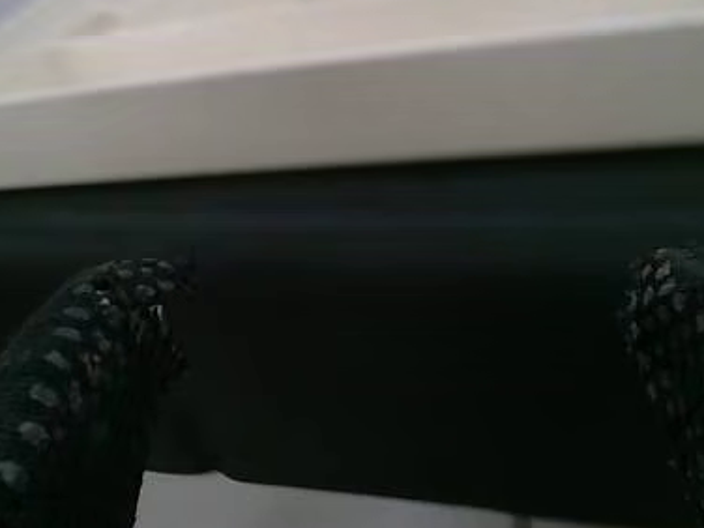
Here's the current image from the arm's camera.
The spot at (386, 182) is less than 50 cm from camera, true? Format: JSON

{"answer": true}

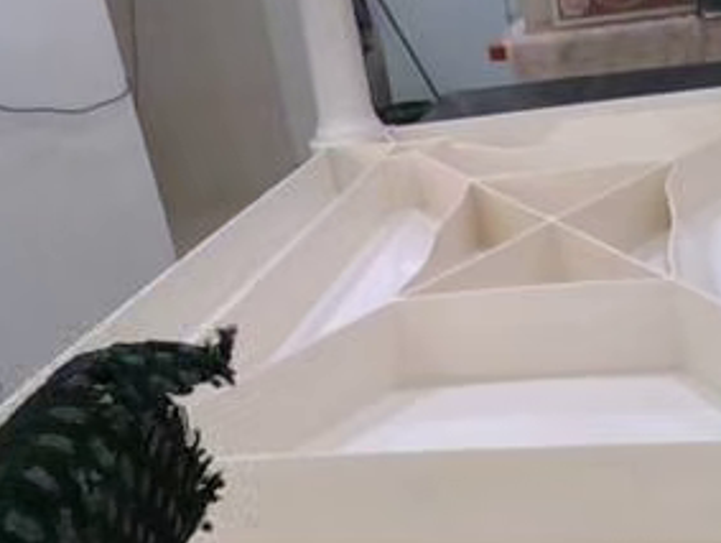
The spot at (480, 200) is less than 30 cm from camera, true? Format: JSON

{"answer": false}

